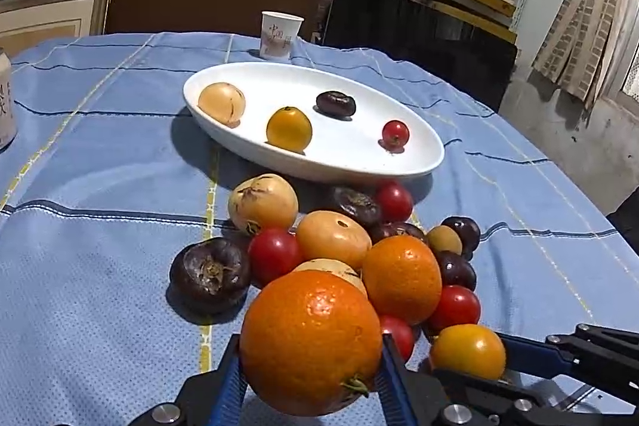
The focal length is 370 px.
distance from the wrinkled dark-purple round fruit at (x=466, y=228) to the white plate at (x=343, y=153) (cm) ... 13.5
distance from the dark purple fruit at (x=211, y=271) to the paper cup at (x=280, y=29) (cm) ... 52.8
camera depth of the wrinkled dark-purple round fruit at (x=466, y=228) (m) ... 0.253
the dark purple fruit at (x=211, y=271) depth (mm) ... 172
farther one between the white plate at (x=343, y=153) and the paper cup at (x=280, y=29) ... paper cup
